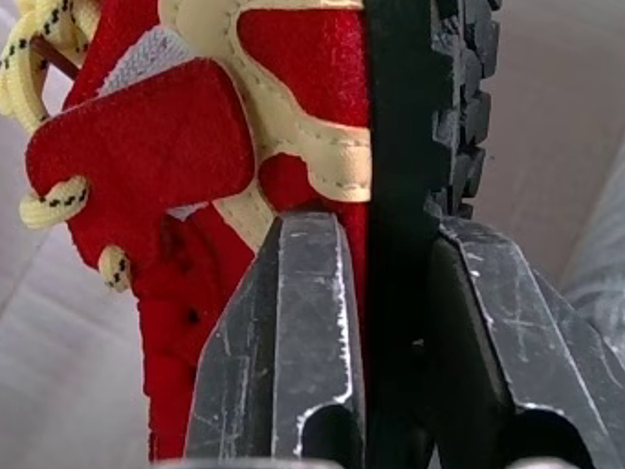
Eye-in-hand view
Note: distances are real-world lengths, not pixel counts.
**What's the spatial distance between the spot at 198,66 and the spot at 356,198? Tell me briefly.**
2.8 cm

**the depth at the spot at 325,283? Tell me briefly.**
It's roughly 7.6 cm from the lens.

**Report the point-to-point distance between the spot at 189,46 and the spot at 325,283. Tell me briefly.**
About 4.1 cm.

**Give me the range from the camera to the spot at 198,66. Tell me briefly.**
That's 9.6 cm.

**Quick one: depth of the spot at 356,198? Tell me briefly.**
Estimated at 9.1 cm.

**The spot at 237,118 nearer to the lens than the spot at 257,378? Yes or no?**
No

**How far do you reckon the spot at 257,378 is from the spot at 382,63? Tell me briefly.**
approx 4.2 cm

